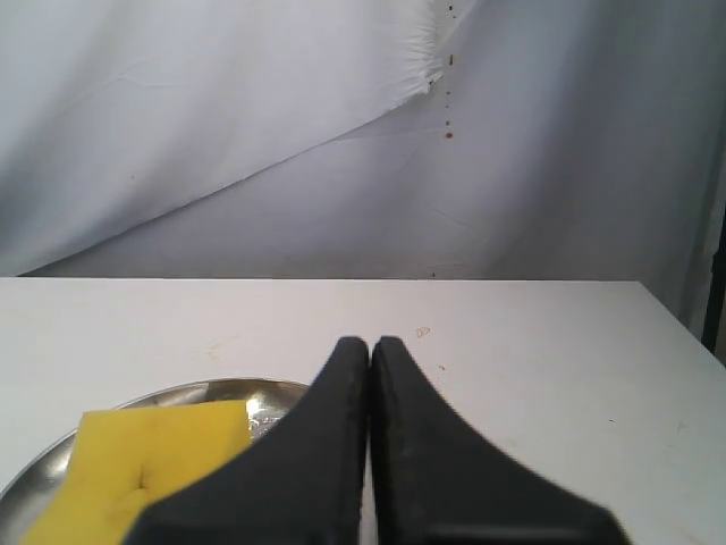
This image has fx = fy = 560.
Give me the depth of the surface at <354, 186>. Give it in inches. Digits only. 36.7
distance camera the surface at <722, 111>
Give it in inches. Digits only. 34.1
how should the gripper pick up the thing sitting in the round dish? close the fingers gently on its opposite sides and lift it straight up, since it may be soft.
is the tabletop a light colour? yes, it's white
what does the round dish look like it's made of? it seems to be made of shiny, silvery metal.
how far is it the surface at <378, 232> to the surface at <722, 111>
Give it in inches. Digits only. 22.2
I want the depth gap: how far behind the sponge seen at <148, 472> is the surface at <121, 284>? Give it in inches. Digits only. 14.8
